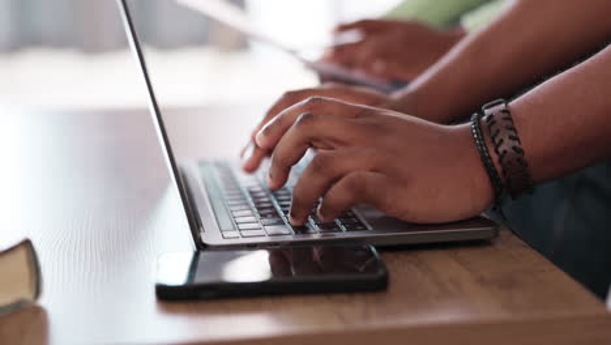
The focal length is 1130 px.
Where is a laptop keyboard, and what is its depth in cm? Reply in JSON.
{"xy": [268, 208], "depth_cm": 79.6}
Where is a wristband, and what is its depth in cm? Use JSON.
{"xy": [487, 158], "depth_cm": 73.7}
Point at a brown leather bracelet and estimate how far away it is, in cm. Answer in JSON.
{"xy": [508, 148], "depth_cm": 74.4}
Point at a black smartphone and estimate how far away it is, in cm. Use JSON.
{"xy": [270, 271], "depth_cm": 66.1}
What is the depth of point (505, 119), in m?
0.76
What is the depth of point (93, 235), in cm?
75.8
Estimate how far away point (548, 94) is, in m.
0.76
